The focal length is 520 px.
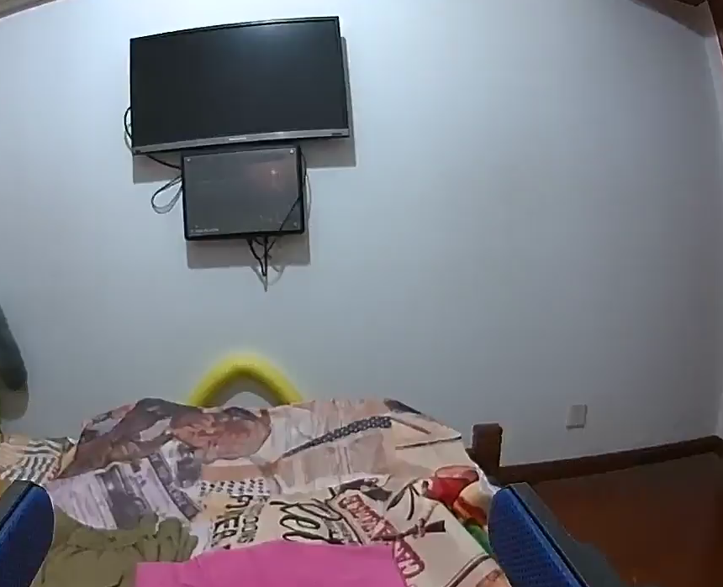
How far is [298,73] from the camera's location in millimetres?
1617

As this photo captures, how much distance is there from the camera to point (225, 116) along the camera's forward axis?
1.601 m

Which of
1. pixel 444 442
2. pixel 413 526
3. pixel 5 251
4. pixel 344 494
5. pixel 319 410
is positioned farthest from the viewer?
pixel 5 251

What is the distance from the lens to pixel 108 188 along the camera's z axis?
1653 millimetres

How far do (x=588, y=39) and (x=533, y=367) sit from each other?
1.333m

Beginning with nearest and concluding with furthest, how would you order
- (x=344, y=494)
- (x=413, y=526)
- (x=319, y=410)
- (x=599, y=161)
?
(x=413, y=526) < (x=344, y=494) < (x=319, y=410) < (x=599, y=161)

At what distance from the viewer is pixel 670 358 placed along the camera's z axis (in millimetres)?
1956

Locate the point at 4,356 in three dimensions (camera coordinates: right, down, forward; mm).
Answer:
(-1279, 207, 1547)

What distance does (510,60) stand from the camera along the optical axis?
1.764 m

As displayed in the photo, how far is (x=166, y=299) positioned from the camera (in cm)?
170.8

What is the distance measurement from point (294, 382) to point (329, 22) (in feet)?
4.151

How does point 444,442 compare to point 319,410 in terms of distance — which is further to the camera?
point 319,410

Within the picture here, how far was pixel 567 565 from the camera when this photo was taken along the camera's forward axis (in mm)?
91

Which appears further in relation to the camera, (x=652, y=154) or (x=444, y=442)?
(x=652, y=154)

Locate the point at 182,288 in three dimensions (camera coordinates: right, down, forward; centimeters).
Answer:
(-61.3, -2.3, 171.1)

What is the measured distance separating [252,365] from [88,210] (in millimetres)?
815

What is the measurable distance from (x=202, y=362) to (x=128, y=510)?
1.008 m

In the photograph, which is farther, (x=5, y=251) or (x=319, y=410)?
(x=5, y=251)

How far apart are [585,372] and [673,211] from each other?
0.789 m

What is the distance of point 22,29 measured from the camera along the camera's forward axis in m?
1.555

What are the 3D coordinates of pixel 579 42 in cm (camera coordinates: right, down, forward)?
(91.1, -101.1, 178.8)

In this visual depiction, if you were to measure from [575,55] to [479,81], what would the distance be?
18.19 inches

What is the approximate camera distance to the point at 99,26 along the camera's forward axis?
1591 millimetres
